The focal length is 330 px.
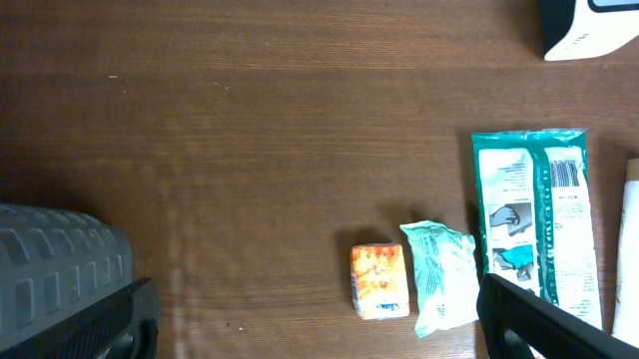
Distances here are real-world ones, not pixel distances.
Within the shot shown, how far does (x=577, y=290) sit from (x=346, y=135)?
0.312m

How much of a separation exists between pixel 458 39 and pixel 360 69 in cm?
12.6

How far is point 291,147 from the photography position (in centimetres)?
36.7

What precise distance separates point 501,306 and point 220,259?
31.7cm

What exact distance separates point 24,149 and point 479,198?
19.82 inches

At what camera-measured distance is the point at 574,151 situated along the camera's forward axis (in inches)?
14.58

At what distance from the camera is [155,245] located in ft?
1.150

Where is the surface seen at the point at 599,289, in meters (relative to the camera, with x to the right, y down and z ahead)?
(0.324, 0.128, 0.373)

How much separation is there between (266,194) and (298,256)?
0.253ft

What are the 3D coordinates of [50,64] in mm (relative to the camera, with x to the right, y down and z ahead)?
(-303, -130, 360)

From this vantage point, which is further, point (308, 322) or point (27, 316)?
point (308, 322)

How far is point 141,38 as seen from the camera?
1.205ft

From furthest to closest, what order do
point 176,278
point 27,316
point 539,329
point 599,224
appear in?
point 599,224
point 176,278
point 27,316
point 539,329

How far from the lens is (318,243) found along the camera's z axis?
1.182ft

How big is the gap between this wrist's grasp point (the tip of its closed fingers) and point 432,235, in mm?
260

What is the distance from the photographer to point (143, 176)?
355 millimetres

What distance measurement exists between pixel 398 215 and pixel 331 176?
0.290 ft

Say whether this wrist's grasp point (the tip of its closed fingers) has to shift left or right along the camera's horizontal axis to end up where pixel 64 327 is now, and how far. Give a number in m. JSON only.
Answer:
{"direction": "left", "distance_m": 0.050}

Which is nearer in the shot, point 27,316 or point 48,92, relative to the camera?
point 27,316

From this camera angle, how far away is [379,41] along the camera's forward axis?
1.252ft

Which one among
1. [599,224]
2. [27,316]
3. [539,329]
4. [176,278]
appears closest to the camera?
[539,329]

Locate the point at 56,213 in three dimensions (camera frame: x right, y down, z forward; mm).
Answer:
(-215, 28, 261)

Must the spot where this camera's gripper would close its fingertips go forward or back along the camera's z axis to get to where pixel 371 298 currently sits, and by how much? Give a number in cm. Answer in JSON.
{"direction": "forward", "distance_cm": 24.1}

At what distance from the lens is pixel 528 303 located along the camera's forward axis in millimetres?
74

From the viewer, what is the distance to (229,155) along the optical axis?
0.362m

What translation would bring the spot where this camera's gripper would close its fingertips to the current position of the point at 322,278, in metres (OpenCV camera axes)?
(0.003, 0.075, 0.263)
